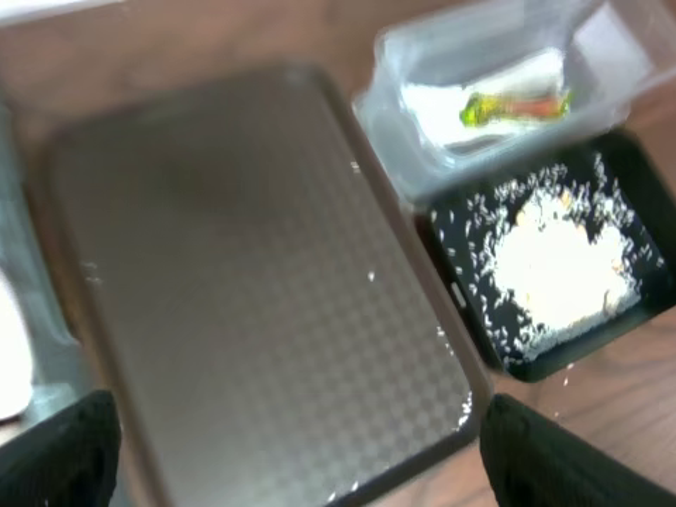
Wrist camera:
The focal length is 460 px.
<question>How much distance separates the camera from the flat dark brown serving tray @ (242, 282)?</question>
<answer>Its depth is about 40.1 cm.</answer>
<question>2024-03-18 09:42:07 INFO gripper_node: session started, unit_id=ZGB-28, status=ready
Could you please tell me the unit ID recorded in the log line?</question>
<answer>The unit ID recorded in the log line is ZGB-28.</answer>
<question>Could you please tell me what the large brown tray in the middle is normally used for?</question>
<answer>It is normally used for holding or carrying things such as food and dishes.</answer>
<question>how far away is the point at (576, 409) from the flat dark brown serving tray @ (242, 282)</question>
<answer>33.6 cm</answer>
<question>I need to know which of the point at (611, 254) and the point at (224, 244) is farther from the camera.</question>
<answer>Probably the point at (611, 254).</answer>
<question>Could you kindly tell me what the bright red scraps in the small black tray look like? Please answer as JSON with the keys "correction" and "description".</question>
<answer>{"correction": "The scraps in the small black tray are white, not bright red.", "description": "Many small white bits heaped in the middle and scattered around"}</answer>
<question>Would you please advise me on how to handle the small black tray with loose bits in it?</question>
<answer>Keep it level and move it slowly so that the loose bits do not spill out.</answer>
